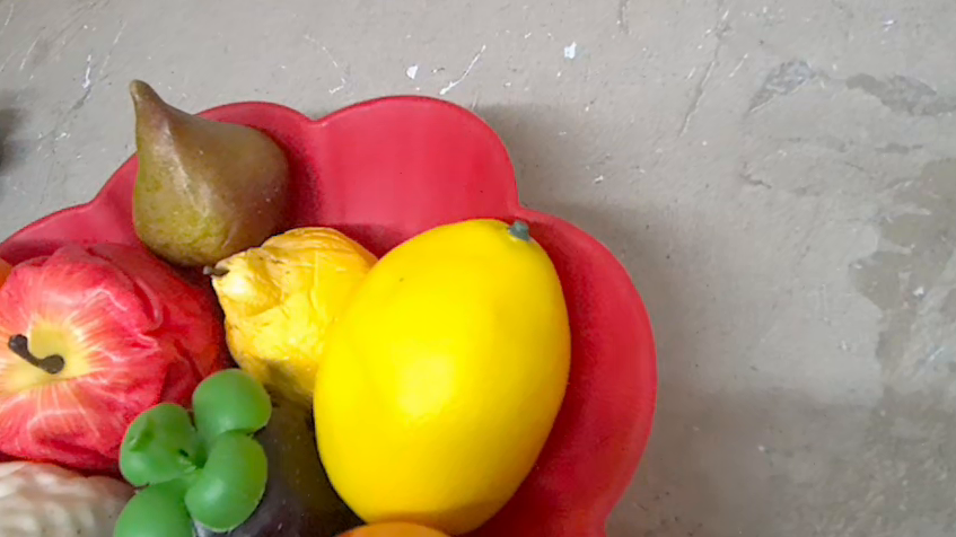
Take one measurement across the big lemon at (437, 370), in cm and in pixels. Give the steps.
True span ~ 6.5 cm
Endpoints: (320, 355), (566, 387)
Apparent span = sqrt((566 - 320)**2 + (387 - 355)**2) = 248 px
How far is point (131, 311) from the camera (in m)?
0.219
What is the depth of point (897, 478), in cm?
20.3
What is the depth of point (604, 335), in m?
0.198
